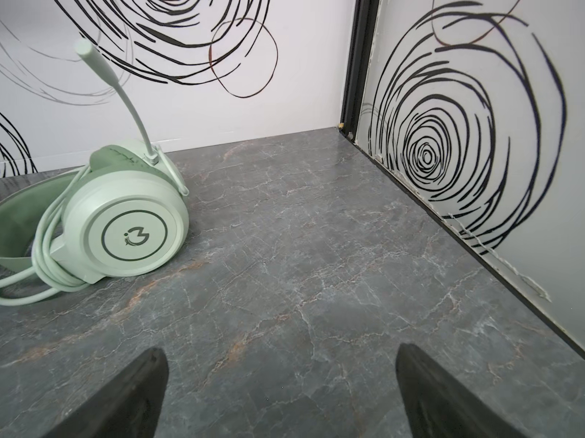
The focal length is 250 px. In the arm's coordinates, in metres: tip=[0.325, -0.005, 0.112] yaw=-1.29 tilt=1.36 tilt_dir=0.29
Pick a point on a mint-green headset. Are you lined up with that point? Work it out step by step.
Mint-green headset: pixel (116, 204)
Going straight down, the gripper lands at: (287, 432)
Error right in the image ≈ -0.133 m
Error up in the image ≈ 0.123 m
Image right, in the arm's axes = (cos(yaw), sin(yaw)) = (cos(-1.29), sin(-1.29)) = (0.277, -0.961)
Image up, in the arm's axes = (-sin(yaw), cos(yaw)) = (0.961, 0.277)
Move = error right * image right + error up * image up = -0.133 * (0.277, -0.961) + 0.123 * (0.961, 0.277) = (0.081, 0.162) m
Goal = tip + move = (0.325, -0.005) + (0.081, 0.162) = (0.406, 0.157) m
Distance to move = sqrt(0.081^2 + 0.162^2) = 0.181 m
Lined up (within 0.02 m)? 0.181 >= 0.02, so no
